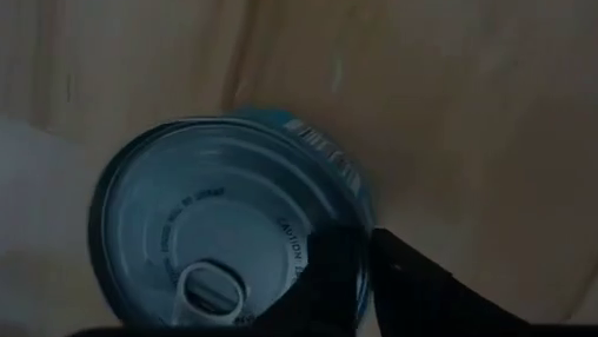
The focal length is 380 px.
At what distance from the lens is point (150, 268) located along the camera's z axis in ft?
0.370

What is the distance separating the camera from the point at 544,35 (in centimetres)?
10.2

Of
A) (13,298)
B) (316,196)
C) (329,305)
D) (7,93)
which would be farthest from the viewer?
(13,298)

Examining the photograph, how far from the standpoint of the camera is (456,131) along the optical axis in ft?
0.377

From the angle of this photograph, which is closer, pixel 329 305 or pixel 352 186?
pixel 329 305

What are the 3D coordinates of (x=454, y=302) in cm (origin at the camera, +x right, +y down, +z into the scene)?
(2.6, 2.2, 6.0)

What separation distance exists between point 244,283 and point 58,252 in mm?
103

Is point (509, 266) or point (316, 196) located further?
point (509, 266)

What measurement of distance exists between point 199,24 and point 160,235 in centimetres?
6.7

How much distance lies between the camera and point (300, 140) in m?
0.103

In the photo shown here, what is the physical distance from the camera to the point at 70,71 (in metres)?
0.140

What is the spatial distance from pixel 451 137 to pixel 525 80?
0.087 feet

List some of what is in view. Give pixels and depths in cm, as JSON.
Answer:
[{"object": "teal can", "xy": [230, 226], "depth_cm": 10.5}]

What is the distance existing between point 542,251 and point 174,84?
135mm

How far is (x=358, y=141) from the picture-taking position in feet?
0.404

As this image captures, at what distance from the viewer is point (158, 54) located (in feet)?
0.429

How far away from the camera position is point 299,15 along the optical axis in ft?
0.383

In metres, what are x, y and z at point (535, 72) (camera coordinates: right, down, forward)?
(0.069, -0.028, 0.105)
